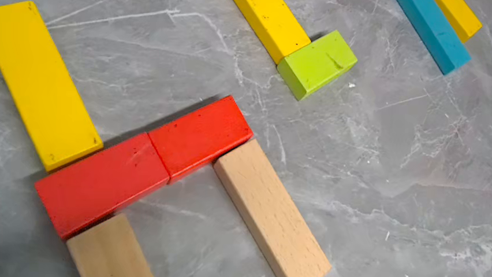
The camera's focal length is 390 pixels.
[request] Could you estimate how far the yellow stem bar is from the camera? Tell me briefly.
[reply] From the viewpoint of this photo, the yellow stem bar is 20.8cm away.
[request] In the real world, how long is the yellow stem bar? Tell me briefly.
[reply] The longest measurement of the yellow stem bar is around 9.1cm.
